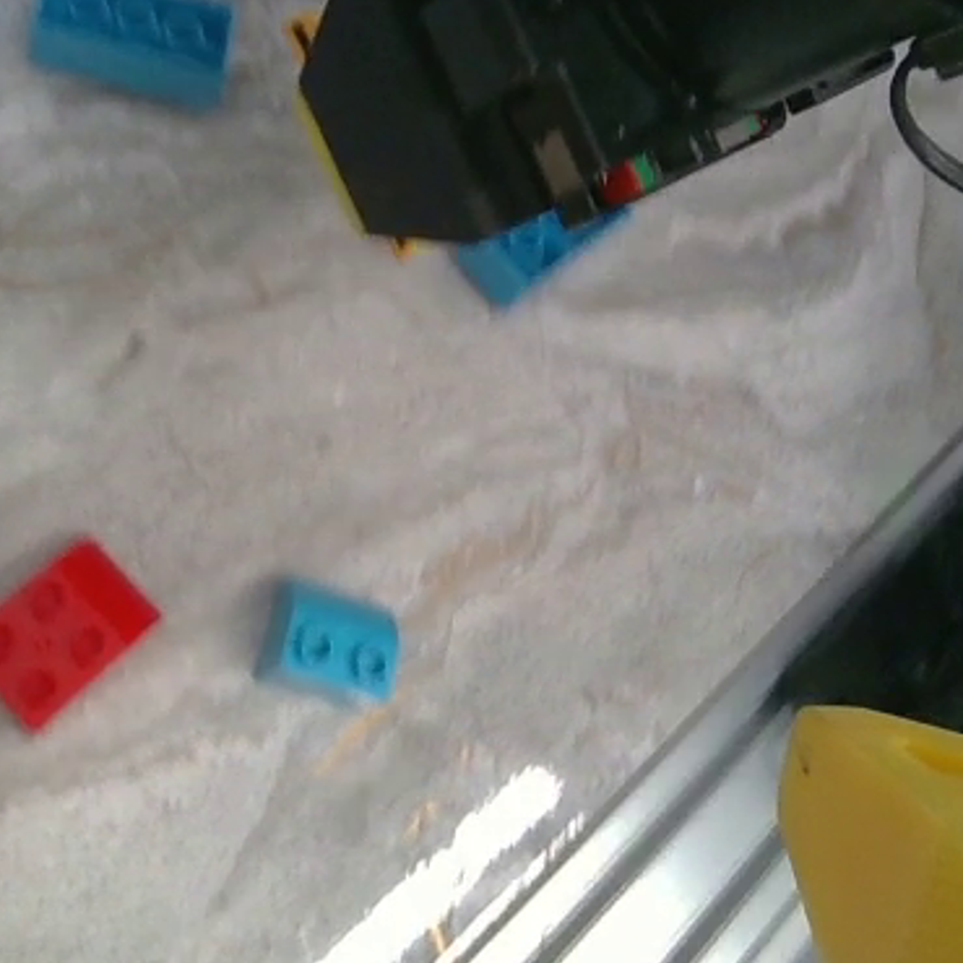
What do the fingertips have to move, sideways, up/down and forward/back, to reach the short blue brick @ (115, 29)? -> left: 80 mm, then up: 32 mm, then forward: 281 mm
